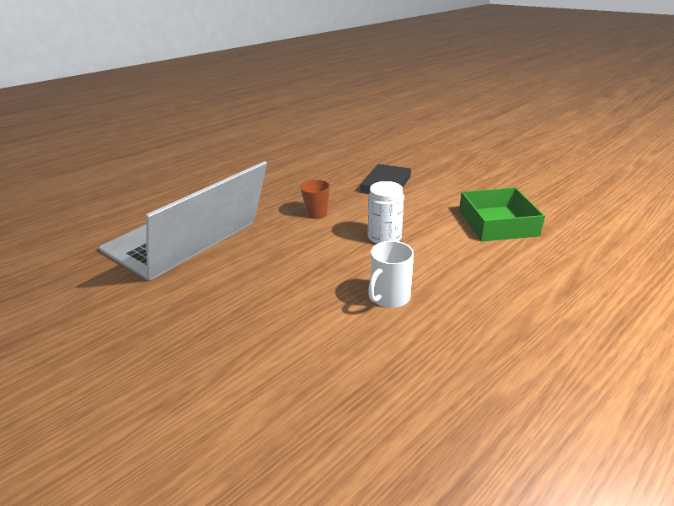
**How far do you reckon the mug at pixel [391, 274] is from the spot at [115, 197]? No need to be exact. Don't use digits.**
ninety-two centimetres

**The cup at pixel [315, 199] vs the spot at [278, 375]: is the first one nearer the camera? Write 1 for yes and 0 for no.**
0

**Please report the distance between the lens and the bin at pixel [499, 209]. No need to be exact. Don't use digits.**
one hundred twenty-three centimetres

**Depth check: is the spot at [157, 128] in front of the spot at [166, 224] from the camera's point of view? Write 1 for yes and 0 for no.**
0

**Taking depth into account, what's the distance between the laptop at pixel [189, 224] and the cup at pixel [315, 199]? No need to be exact. Don't use digits.**
thirty-three centimetres

**Guess how far the laptop at pixel [189, 224] is from the lens. No need to be exact. Don't use digits.**
ninety-nine centimetres

